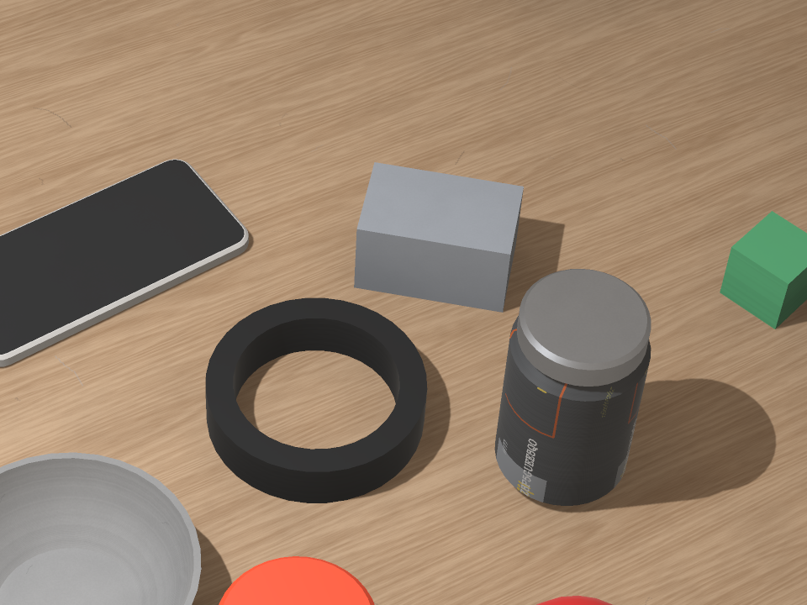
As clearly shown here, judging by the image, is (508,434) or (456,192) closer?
(508,434)

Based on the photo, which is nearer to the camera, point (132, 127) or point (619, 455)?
point (619, 455)

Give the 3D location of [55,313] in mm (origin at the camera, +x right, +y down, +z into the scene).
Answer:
(-165, 5, 968)

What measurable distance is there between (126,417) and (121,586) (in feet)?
0.311

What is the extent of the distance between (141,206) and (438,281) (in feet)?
0.510

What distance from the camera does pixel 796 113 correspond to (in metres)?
1.095

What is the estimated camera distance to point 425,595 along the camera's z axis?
886 millimetres

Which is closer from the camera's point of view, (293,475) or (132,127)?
(293,475)

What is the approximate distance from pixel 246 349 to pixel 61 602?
0.148m

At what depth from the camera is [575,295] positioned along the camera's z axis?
0.867 metres

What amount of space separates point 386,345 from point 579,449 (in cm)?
11.4

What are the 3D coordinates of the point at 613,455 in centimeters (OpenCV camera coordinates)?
(9.2, 6.7, 89.5)

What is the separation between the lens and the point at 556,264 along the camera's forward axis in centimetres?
101.6

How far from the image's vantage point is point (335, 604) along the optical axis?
72.8cm

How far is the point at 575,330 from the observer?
85.4cm

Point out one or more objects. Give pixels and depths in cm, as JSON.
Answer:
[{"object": "block", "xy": [437, 237], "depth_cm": 96.6}]

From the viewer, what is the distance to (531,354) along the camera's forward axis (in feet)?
2.802

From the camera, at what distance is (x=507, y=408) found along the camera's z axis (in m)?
0.893
